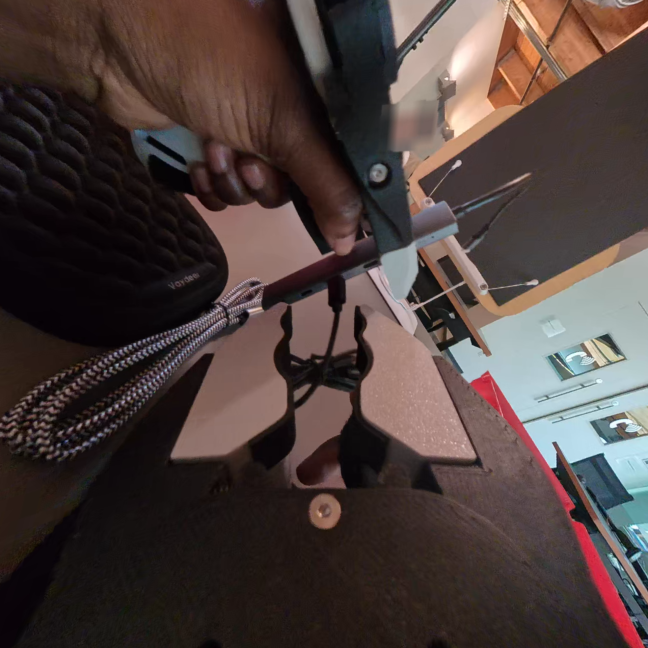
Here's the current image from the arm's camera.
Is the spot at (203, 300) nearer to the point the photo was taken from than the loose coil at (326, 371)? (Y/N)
N
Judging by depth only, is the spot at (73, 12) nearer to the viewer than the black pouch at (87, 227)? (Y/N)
Y
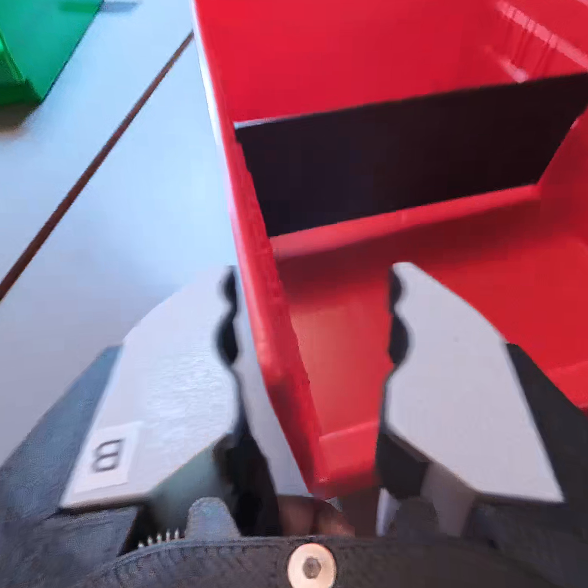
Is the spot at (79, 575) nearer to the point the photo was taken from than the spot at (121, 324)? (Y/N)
Y
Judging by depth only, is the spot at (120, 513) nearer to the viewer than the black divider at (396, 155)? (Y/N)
Y
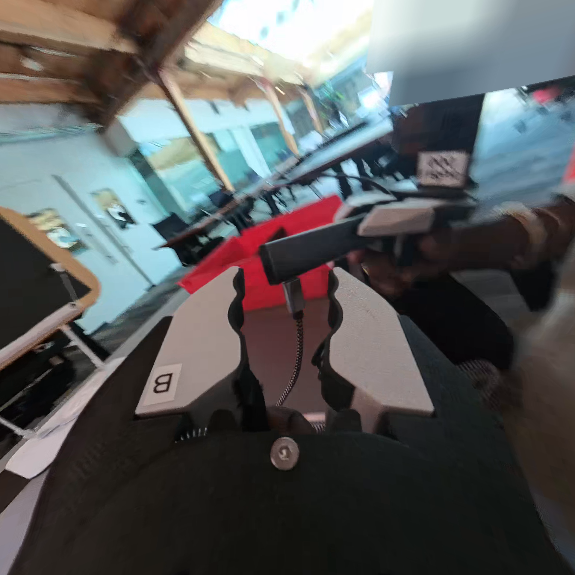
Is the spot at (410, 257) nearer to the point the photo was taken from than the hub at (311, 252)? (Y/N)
N
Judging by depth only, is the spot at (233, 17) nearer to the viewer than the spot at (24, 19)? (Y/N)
N
